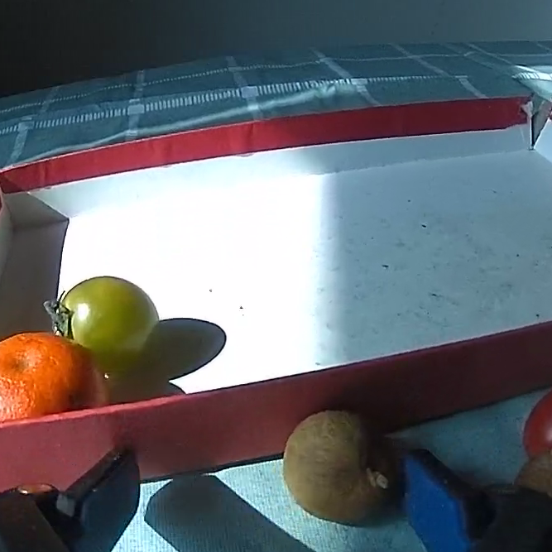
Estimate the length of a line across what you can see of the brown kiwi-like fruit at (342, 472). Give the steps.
Real span ≈ 2.9 cm
Edge pixels: (342, 410), (342, 524)
Apparent span = 524 - 410 = 114 px
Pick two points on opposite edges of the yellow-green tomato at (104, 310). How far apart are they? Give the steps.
Real span ≈ 3.1 cm
Edge pixels: (78, 283), (142, 350)
Apparent span = √((142 - 78)² + (350 - 283)²) = 93 px
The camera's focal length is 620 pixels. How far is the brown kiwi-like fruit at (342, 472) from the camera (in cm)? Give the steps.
Depth = focal length × real span / apparent span = 620 × 2.9 / 114 = 15.8 cm
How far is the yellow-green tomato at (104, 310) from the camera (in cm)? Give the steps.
Depth = focal length × real span / apparent span = 620 × 3.1 / 93 = 20.7 cm
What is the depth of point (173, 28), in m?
1.096
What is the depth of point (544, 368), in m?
0.182
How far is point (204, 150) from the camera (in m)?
0.313
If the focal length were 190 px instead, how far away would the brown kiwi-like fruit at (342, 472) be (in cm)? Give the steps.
Depth = focal length × real span / apparent span = 190 × 2.9 / 114 = 4.8 cm
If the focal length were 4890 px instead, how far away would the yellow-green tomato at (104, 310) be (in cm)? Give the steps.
Depth = focal length × real span / apparent span = 4890 × 3.1 / 93 = 163.0 cm
